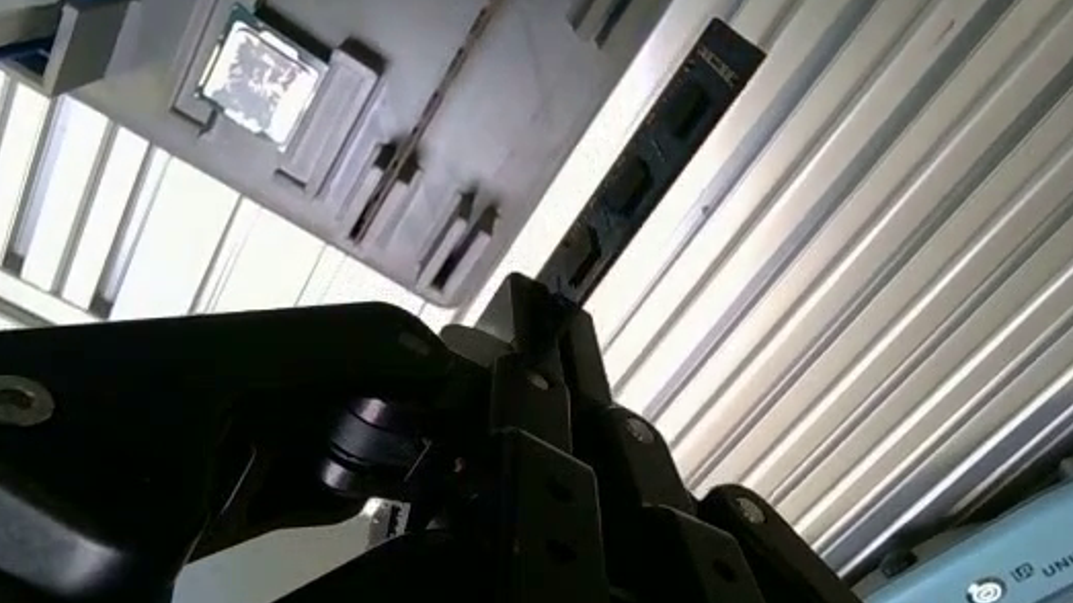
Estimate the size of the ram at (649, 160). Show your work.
Real size ≈ 5.4 cm
Edge pixels: (555, 290), (740, 37)
Apparent size = √((740 - 555)² + (290 - 37)²) = 313 px
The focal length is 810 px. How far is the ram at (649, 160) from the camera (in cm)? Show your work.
Distance from the camera = focal length · real size / apparent size = 810 · 5.4 / 313 = 14.0 cm
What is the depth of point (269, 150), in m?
0.308
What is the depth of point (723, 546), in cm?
9.7
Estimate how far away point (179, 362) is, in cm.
8.7
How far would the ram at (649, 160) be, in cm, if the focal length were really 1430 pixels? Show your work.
Distance from the camera = focal length · real size / apparent size = 1430 · 5.4 / 313 = 24.7 cm
